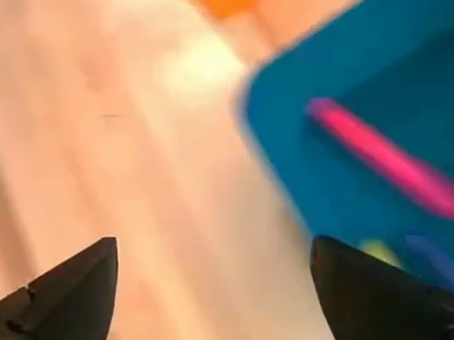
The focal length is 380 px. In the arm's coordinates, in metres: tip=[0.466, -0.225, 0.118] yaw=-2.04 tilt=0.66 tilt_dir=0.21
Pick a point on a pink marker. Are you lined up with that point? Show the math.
Pink marker: pixel (388, 157)
Going straight down, the gripper lands at: (293, 246)
Gap right in the image ≈ 0.049 m
Gap up in the image ≈ 0.044 m
Image right, in the arm's axes = (cos(yaw), sin(yaw)) = (cos(-2.04), sin(-2.04)) = (-0.452, -0.892)
Image up, in the arm's axes = (-sin(yaw), cos(yaw)) = (0.892, -0.452)
Move = gap right × image right + gap up × image up = 0.049 × (-0.452, -0.892) + 0.044 × (0.892, -0.452) = (0.017, -0.064) m
New position = tip + move = (0.466, -0.225) + (0.017, -0.064) = (0.483, -0.289) m
Distance to move = √(0.017² + (-0.064)²) = 0.066 m
Lined up (within 0.02 m)? 0.066 ≥ 0.02, so no
